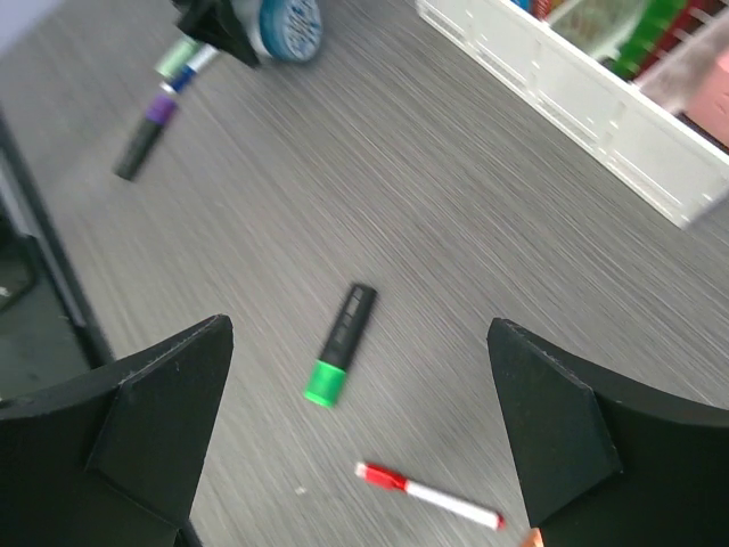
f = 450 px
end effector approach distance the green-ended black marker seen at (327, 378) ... 3.3in
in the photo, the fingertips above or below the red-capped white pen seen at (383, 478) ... above
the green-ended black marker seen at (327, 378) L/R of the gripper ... left
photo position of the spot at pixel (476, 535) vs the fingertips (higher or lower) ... lower
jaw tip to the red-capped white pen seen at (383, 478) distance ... 9.1in
